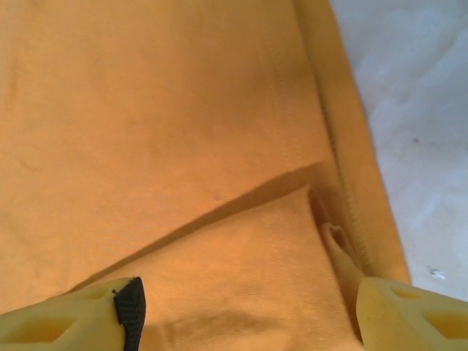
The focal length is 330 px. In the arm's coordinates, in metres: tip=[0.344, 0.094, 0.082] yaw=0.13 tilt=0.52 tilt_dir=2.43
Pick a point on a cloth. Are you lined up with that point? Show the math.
Cloth: pixel (161, 101)
Going straight down, the gripper lands at: (295, 240)
Offset right in the image ≈ -0.077 m
Offset up in the image ≈ 0.067 m
Image right, in the arm's axes = (cos(yaw), sin(yaw)) = (cos(0.13), sin(0.13)) = (0.992, 0.130)
Image up, in the arm's axes = (-sin(yaw), cos(yaw)) = (-0.130, 0.992)
Move = offset right × image right + offset up × image up = -0.077 × (0.992, 0.130) + 0.067 × (-0.130, 0.992) = (-0.085, 0.056) m
New position = tip + move = (0.344, 0.094) + (-0.085, 0.056) = (0.259, 0.150) m
Distance to move = √((-0.085)² + 0.056²) = 0.102 m
Lined up (within 0.02 m)? 0.102 ≥ 0.02, so no
